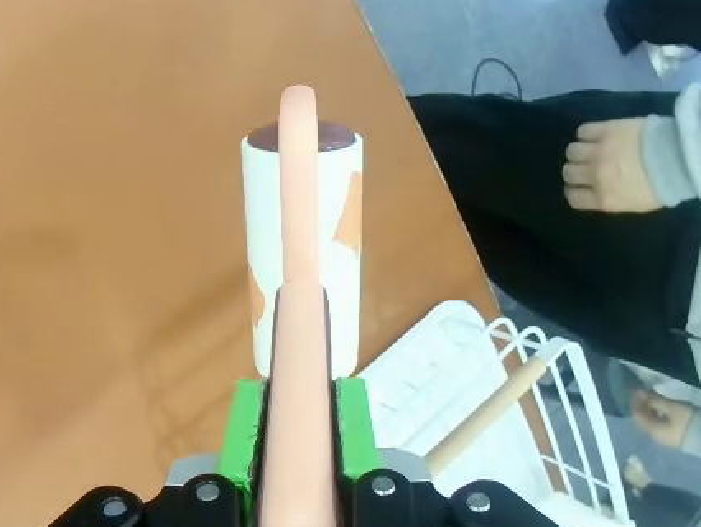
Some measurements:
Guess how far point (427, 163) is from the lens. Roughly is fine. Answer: 46 centimetres.
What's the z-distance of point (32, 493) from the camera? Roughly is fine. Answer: 36 centimetres.
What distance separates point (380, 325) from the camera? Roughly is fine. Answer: 47 centimetres.
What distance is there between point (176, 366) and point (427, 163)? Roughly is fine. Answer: 24 centimetres.
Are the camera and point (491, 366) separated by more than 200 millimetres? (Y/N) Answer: Y.
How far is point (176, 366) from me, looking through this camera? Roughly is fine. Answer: 39 centimetres.
